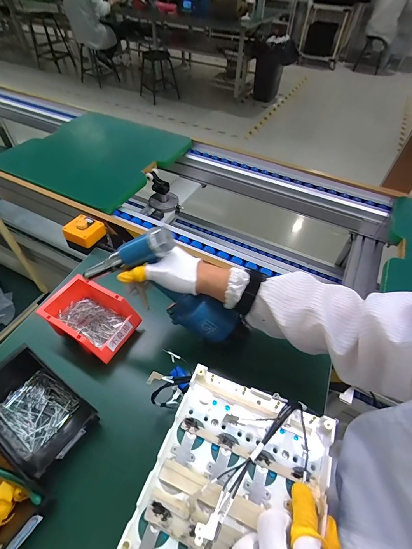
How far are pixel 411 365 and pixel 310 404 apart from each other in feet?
1.695

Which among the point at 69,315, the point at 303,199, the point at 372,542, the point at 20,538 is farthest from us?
the point at 303,199

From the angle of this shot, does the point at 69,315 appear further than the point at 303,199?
No

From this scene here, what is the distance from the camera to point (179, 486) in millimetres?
290

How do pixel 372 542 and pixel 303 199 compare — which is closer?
pixel 372 542

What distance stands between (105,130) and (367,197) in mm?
1051

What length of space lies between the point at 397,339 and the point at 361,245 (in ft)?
2.500

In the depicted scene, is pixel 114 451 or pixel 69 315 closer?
pixel 114 451

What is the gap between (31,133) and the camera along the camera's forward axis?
1.967 m

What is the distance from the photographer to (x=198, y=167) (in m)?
1.124

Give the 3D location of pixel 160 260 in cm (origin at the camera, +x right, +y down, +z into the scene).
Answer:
(-6.8, -2.1, 41.4)

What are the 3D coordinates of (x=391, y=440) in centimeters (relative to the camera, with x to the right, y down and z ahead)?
(18.7, 16.7, 28.0)

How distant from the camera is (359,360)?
0.359 meters

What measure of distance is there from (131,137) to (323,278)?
1.020 meters

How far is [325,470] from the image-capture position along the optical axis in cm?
29.9

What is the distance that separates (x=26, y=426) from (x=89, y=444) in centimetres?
10.7

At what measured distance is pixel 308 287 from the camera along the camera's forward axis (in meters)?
0.404

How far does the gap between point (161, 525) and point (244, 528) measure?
8.1 centimetres

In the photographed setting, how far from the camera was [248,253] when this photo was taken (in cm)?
131.2

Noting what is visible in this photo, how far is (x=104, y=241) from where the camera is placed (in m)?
0.765

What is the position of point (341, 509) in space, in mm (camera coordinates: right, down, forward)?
(152, 263, 311)

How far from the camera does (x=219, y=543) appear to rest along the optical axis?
0.265m

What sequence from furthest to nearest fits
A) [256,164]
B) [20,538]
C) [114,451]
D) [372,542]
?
[256,164] → [114,451] → [20,538] → [372,542]
